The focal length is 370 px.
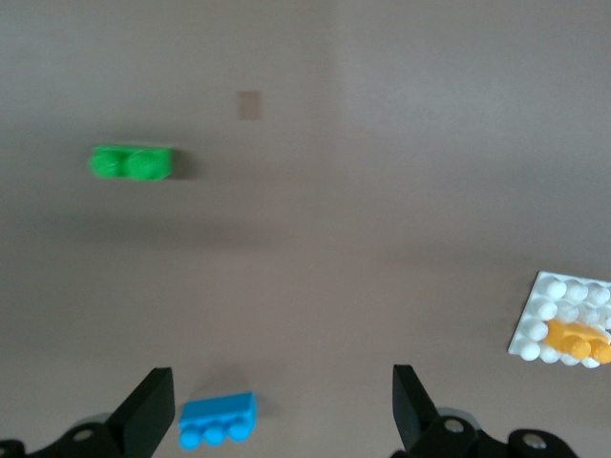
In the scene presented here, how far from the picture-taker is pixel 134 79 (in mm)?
384

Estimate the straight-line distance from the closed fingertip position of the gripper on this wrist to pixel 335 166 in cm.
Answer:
30.0

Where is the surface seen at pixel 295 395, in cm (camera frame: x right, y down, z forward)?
(-1.8, 22.7, 51.6)

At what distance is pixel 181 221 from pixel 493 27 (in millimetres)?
405

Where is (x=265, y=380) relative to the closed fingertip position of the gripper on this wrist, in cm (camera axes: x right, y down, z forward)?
(-4.8, 13.9, 34.1)

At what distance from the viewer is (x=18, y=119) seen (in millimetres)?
388

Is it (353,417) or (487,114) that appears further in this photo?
(353,417)

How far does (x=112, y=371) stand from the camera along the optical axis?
0.485 metres

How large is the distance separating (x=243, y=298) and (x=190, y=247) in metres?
0.091

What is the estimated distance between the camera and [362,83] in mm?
401

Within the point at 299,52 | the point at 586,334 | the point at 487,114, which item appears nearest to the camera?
the point at 299,52

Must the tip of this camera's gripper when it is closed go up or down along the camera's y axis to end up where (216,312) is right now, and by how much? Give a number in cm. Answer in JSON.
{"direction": "down", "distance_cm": 3.9}

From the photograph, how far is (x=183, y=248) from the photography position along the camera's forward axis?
0.443 m

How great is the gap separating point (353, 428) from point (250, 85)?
0.487m

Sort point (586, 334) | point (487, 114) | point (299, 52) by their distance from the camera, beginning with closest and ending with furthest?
point (299, 52) < point (487, 114) < point (586, 334)

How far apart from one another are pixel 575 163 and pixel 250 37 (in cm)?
40.6

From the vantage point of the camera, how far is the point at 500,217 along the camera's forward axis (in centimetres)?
45.9

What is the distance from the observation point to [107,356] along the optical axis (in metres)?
0.479

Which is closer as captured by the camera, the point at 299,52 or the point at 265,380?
the point at 299,52

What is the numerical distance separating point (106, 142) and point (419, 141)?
1.145ft

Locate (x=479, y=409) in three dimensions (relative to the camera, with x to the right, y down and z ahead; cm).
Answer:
(25.5, 26.4, 54.7)

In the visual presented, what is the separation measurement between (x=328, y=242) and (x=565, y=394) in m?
0.440

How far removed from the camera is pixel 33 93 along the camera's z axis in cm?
38.1

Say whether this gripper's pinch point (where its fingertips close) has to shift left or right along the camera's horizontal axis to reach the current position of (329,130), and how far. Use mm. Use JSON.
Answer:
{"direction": "right", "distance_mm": 34}

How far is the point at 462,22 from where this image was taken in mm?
389

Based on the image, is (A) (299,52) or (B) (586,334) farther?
(B) (586,334)

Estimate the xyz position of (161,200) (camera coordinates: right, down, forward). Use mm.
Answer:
(-169, -37, 425)
